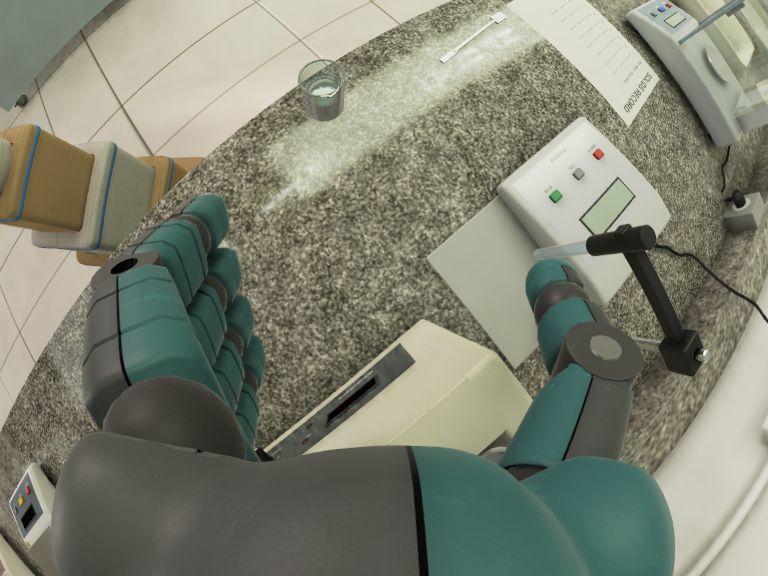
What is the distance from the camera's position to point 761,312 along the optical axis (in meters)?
0.312

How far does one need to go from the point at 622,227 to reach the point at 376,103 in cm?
34.9

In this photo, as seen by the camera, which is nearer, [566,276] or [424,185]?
[566,276]

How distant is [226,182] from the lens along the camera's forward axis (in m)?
0.402

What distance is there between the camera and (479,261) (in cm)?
42.7

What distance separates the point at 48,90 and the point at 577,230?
2613 mm

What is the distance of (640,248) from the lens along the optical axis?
0.574 feet

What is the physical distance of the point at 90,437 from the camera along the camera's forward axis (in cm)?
3.3

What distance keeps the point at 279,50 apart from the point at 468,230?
1453 mm

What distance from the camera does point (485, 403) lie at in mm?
197

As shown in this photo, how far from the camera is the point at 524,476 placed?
72 millimetres

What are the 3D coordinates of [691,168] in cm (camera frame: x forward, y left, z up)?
(47.6, -60.6, 23.6)

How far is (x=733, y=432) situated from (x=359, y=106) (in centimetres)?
72.6

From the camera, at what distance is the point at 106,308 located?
6.3 centimetres

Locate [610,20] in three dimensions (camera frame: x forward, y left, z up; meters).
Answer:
(0.460, -0.462, 0.545)

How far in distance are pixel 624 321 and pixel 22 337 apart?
245.6 cm

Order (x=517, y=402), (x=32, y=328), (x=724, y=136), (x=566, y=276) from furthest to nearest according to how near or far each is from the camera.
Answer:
1. (x=32, y=328)
2. (x=724, y=136)
3. (x=517, y=402)
4. (x=566, y=276)

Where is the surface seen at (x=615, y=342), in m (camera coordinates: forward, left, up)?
(0.106, -0.083, -0.020)

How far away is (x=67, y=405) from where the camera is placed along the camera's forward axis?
0.376 meters

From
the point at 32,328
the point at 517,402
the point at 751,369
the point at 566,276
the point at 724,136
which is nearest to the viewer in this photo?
the point at 566,276

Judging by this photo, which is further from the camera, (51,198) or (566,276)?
(51,198)

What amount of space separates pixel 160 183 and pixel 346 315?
0.770 m

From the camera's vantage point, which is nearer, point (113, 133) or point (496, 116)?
point (496, 116)
